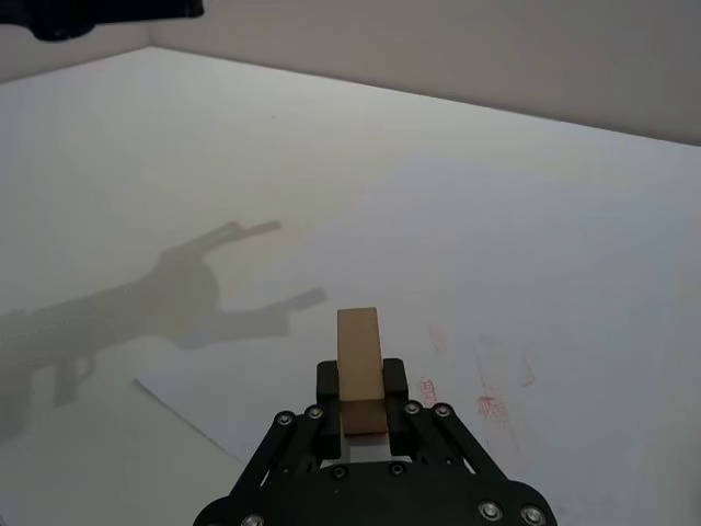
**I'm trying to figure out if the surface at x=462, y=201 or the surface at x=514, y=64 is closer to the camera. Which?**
The surface at x=462, y=201.

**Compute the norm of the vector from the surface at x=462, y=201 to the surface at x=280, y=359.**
0.186 m.

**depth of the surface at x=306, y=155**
0.388 m.

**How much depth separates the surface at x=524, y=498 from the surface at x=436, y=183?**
0.242 m.

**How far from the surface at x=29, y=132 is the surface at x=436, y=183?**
0.433 m.

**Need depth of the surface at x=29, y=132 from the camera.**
0.455 m.

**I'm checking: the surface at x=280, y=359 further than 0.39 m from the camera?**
No.

